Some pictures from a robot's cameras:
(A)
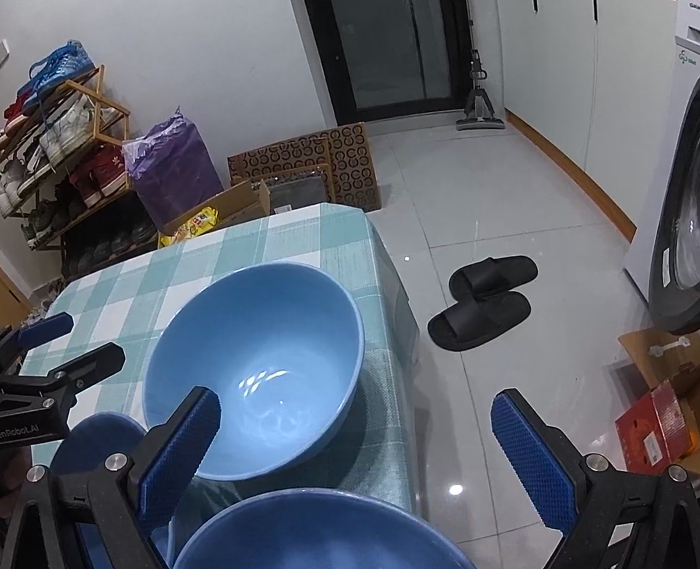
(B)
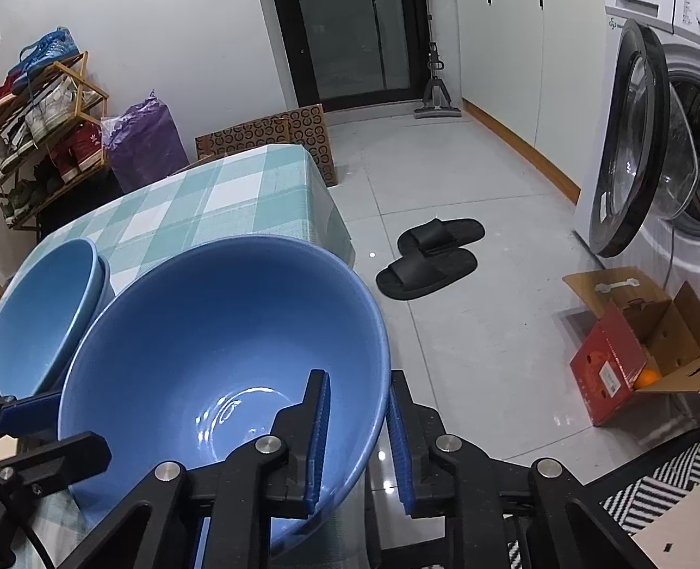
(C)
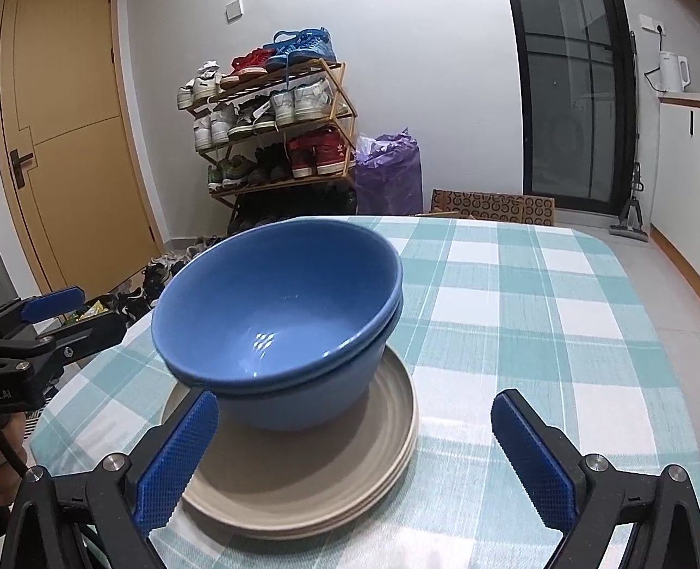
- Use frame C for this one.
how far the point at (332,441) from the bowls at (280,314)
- 0.116 metres
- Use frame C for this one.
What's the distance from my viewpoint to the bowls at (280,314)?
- 0.283 metres
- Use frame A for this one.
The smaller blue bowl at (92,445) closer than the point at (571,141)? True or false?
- true
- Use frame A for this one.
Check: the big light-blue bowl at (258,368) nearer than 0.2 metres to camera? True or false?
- false
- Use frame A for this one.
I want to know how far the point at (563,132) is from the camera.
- 1.060 metres
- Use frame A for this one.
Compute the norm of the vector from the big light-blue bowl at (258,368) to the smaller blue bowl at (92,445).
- 0.173 metres
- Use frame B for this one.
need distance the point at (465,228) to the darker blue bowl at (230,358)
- 0.873 metres
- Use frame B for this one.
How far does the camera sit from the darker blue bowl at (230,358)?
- 0.197 metres
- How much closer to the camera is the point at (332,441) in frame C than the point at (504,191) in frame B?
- 0.877 metres
